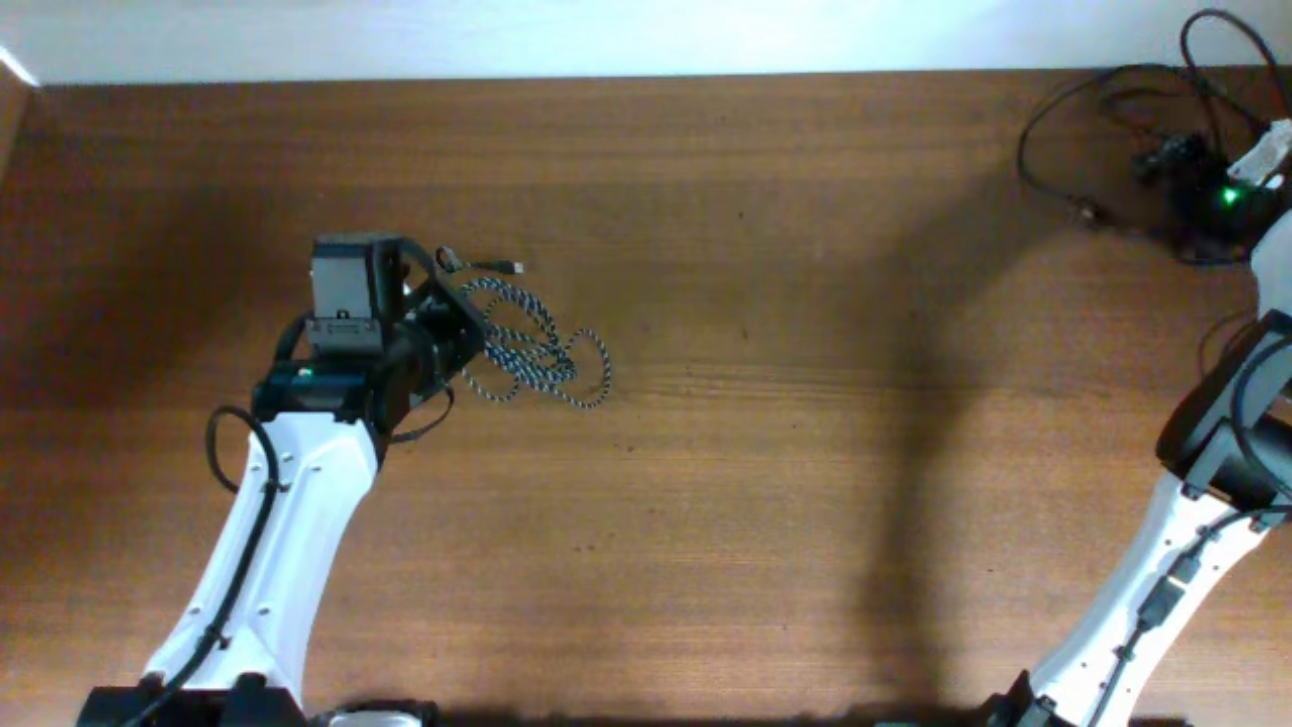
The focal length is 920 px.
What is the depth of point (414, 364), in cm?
67.7
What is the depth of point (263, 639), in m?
0.44
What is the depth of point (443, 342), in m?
0.72
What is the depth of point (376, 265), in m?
0.63
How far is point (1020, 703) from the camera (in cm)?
70.2
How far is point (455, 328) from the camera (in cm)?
73.6
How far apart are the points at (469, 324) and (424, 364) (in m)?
0.06
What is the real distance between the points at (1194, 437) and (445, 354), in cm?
54.4
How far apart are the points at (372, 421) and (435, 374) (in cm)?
14.6
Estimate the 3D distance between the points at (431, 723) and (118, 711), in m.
0.33
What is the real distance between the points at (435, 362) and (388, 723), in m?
0.26
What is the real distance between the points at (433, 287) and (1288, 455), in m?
0.62
